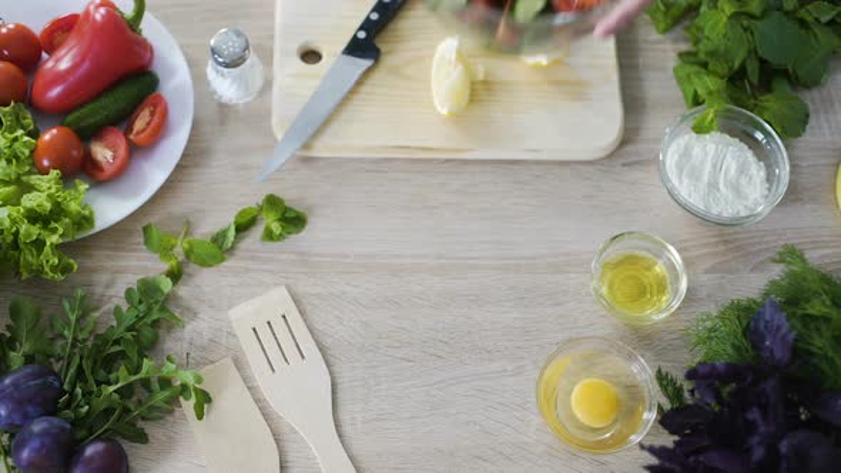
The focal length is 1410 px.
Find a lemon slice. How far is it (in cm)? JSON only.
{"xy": [451, 79], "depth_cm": 119.8}
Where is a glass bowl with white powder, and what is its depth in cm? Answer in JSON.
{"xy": [724, 167], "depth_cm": 121.3}
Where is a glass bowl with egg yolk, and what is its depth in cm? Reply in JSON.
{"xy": [597, 395], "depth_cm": 114.6}
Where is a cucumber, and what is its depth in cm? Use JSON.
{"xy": [111, 104], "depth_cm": 118.9}
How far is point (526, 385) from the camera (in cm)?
115.8
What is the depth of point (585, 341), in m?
1.17
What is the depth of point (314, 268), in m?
1.18
